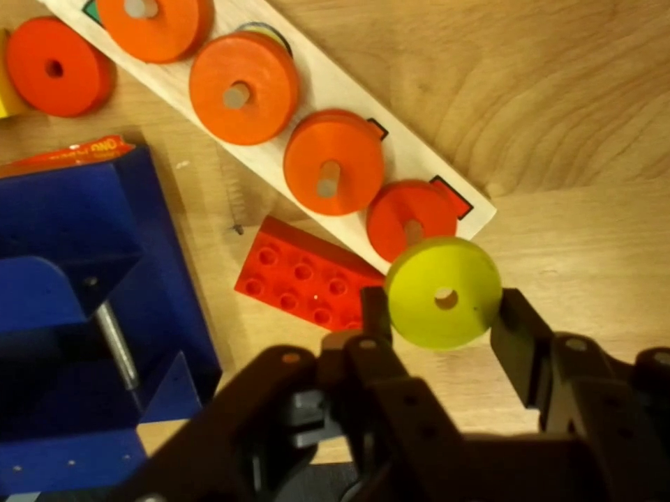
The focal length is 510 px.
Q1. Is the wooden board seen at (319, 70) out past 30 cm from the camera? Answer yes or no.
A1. no

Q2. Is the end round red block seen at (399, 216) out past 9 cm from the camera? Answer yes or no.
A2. yes

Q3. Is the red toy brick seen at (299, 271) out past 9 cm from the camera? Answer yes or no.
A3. yes

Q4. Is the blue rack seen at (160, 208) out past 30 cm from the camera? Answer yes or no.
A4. no

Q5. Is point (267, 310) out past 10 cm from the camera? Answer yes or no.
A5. yes

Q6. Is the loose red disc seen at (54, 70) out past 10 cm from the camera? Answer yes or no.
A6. yes

